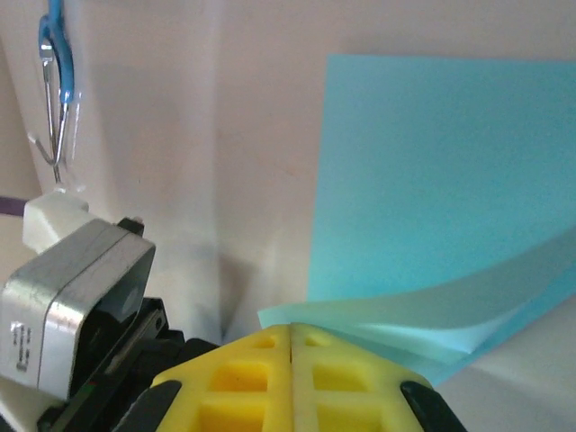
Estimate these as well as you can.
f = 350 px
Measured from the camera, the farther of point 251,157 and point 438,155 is point 251,157.
